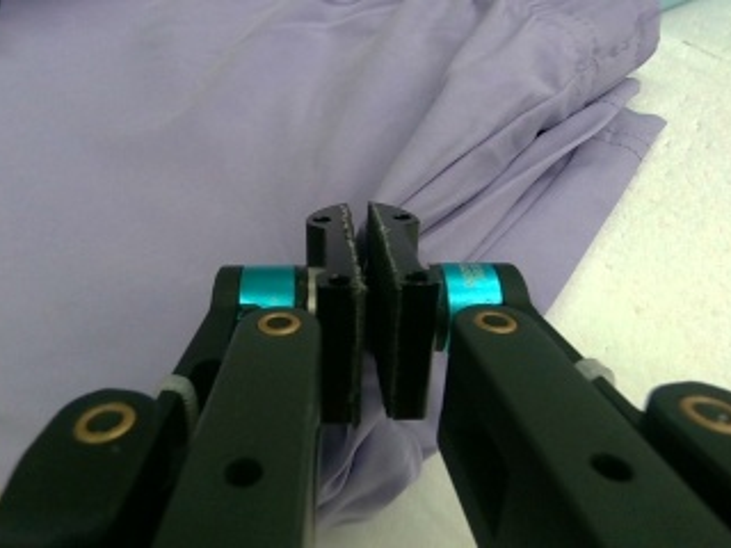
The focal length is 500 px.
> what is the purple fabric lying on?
it's lying on a whitish surface.
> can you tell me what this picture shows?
a black robot gripper with shiny teal parts is over a crumpled purple cloth on a pale surface.
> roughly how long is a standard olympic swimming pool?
50 metres
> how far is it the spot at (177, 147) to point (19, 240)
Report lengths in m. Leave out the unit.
0.050
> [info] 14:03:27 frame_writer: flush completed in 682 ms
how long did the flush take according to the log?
the flush took 682 ms.
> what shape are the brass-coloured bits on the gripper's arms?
they're round, like little rings.
